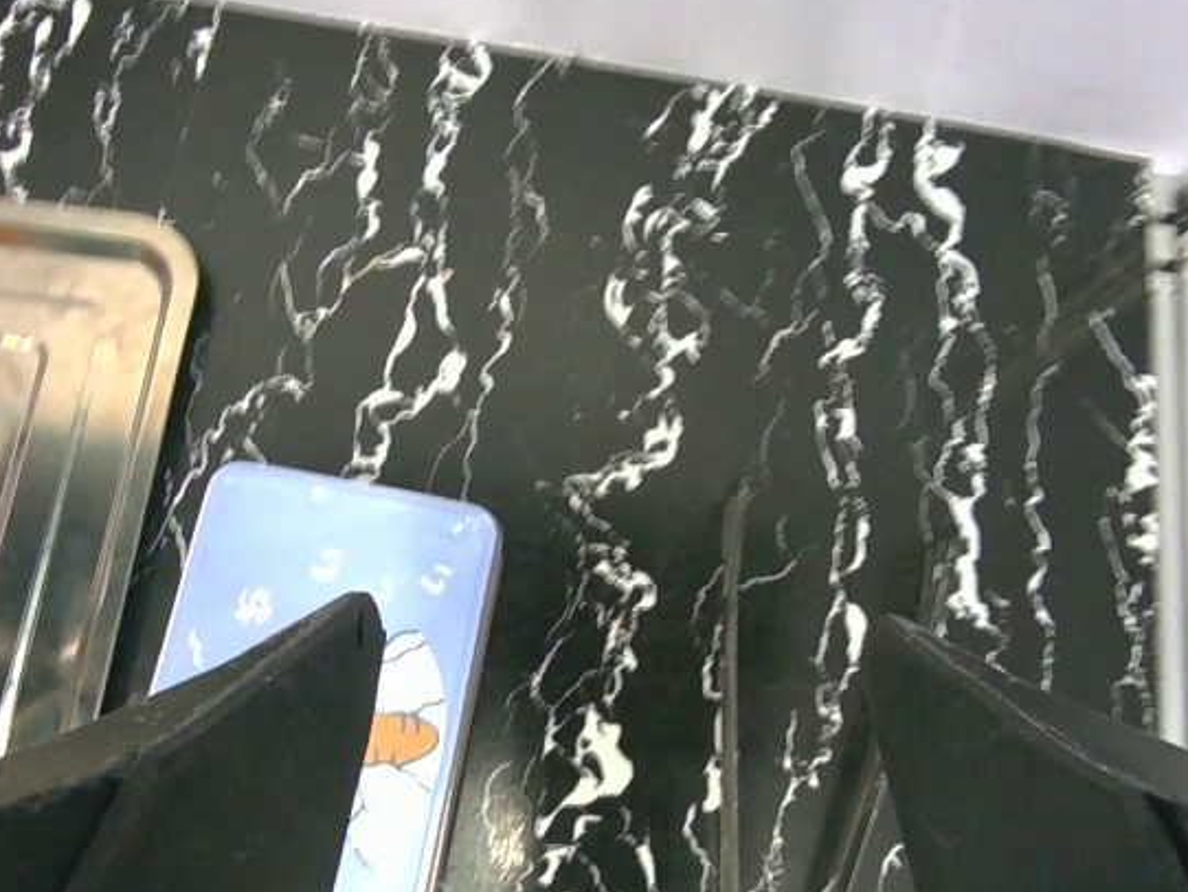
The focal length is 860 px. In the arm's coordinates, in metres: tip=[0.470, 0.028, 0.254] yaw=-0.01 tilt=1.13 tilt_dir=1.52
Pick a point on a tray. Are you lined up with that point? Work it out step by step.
Tray: at (47, 365)
Going straight down, the gripper lands at: (576, 707)
Gap right in the image: about -0.249 m
Gap up in the image: about 0.155 m
Image right, in the arm's axes = (cos(yaw), sin(yaw)) = (cos(-0.01), sin(-0.01)) = (1.000, -0.010)
Image up, in the arm's axes = (-sin(yaw), cos(yaw)) = (0.010, 1.000)
Move = gap right * image right + gap up * image up = -0.249 * (1.000, -0.010) + 0.155 * (0.010, 1.000) = (-0.247, 0.157) m
Goal = tip + move = (0.470, 0.028) + (-0.247, 0.157) = (0.223, 0.185) m
Distance to move = sqrt((-0.247)^2 + 0.157^2) = 0.293 m
Lined up (within 0.02 m)? 0.293 >= 0.02, so no
